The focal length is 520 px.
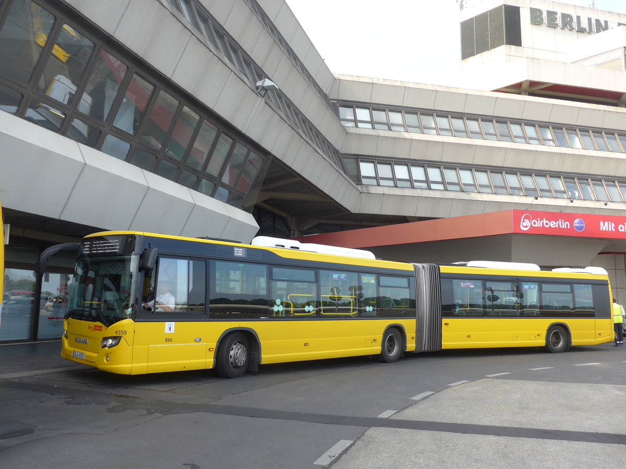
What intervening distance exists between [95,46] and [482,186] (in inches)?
940

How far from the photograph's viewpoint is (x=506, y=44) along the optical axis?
44.5 metres

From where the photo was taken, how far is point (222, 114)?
15469mm

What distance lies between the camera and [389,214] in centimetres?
2878

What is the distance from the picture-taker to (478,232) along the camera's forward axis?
22203 mm

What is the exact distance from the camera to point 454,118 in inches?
1262

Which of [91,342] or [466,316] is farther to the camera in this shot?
[466,316]

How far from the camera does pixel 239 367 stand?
10.4 meters

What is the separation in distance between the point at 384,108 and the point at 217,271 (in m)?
23.9

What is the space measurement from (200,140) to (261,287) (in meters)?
6.63

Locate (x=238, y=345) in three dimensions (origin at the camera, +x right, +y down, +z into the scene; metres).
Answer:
(-1.49, 2.24, 10.41)

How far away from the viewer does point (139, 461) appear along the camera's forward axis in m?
4.88

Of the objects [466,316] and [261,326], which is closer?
[261,326]

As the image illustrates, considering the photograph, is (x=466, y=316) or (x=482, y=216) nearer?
(x=466, y=316)

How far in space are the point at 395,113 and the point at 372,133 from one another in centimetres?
257

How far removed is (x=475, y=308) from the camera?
15.3 metres

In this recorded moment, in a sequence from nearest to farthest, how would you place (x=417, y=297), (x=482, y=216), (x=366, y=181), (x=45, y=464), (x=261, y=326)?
(x=45, y=464) → (x=261, y=326) → (x=417, y=297) → (x=482, y=216) → (x=366, y=181)

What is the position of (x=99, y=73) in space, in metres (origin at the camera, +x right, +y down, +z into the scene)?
(-4.85, -3.67, 11.80)

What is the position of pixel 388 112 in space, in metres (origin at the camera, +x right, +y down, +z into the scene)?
(4.58, -7.41, 31.50)

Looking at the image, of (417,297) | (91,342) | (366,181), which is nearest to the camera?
(91,342)

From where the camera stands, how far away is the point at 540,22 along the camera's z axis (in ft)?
151

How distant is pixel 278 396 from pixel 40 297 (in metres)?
10.1

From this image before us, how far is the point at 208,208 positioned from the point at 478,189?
19047 millimetres
